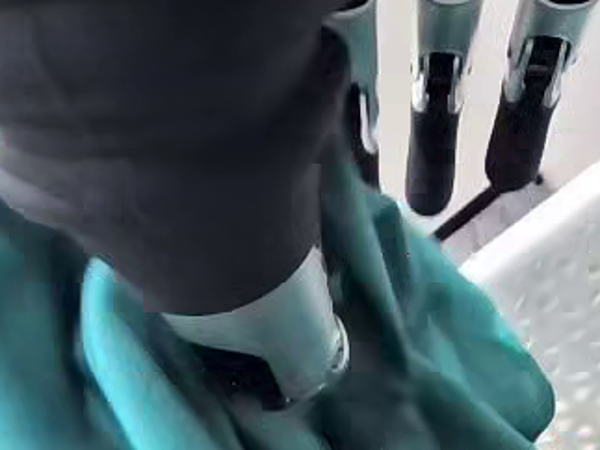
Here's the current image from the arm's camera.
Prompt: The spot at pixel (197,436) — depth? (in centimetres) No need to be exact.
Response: The spot at pixel (197,436) is at a depth of 8 centimetres.

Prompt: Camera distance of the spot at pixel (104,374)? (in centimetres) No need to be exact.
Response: In camera coordinates, the spot at pixel (104,374) has a depth of 8 centimetres.

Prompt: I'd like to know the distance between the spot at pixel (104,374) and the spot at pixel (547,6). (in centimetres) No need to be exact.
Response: Measured point to point, the spot at pixel (104,374) and the spot at pixel (547,6) are 11 centimetres apart.

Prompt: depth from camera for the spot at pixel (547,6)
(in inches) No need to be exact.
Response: The camera is separated from the spot at pixel (547,6) by 4 inches.

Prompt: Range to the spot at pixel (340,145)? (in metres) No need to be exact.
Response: From where the picture was taken, the spot at pixel (340,145) is about 0.09 metres away.

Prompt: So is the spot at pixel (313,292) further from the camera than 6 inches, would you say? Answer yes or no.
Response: no

